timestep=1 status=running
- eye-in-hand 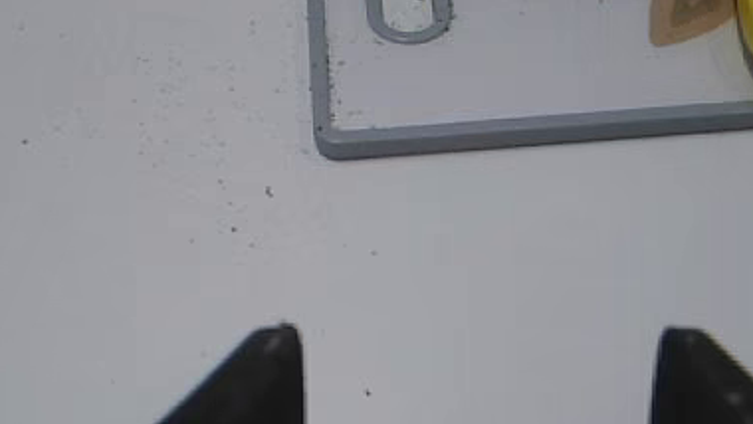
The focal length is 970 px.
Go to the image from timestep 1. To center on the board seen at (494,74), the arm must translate right.
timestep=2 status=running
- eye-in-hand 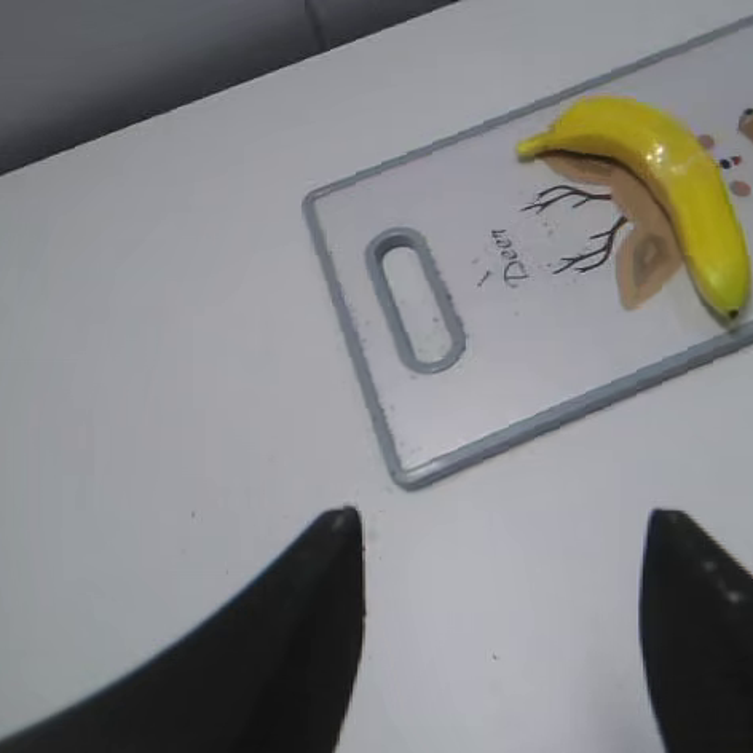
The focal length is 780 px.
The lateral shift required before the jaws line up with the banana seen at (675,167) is 104 millimeters right.
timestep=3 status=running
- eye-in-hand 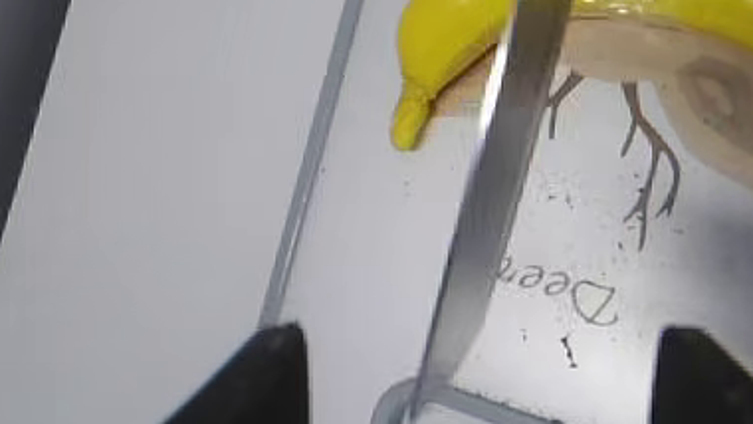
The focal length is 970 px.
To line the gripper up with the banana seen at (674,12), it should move 65 millimeters right and 3 millimeters up.
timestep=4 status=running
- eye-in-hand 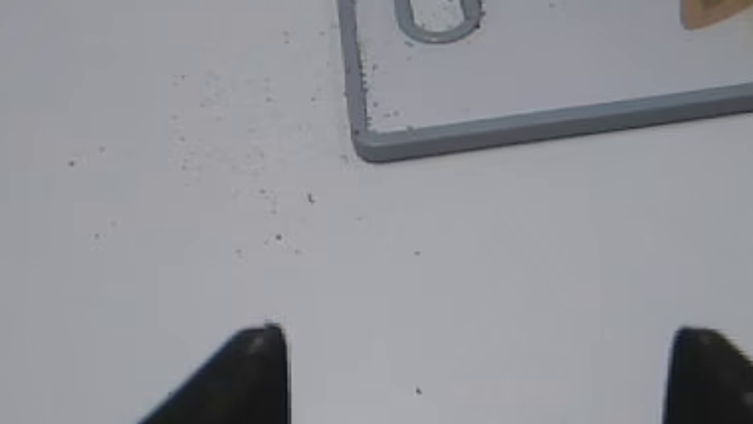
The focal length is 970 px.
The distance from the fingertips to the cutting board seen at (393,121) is 315 millimeters.
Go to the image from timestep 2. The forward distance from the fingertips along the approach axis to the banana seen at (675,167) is 363 millimeters.
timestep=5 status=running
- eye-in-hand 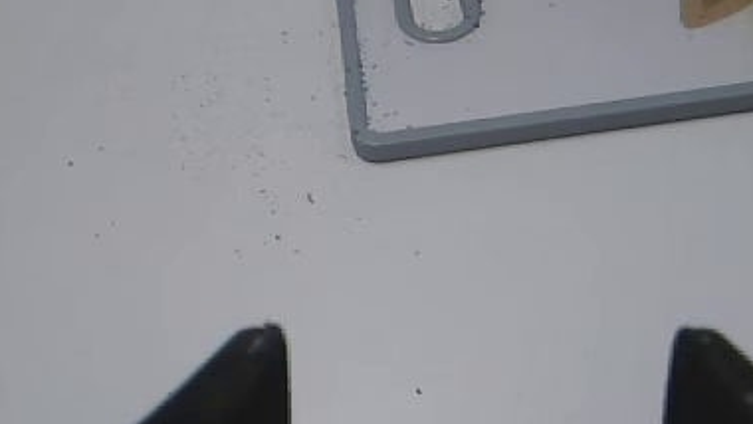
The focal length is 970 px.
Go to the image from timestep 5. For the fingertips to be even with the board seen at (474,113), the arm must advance 306 millimeters.
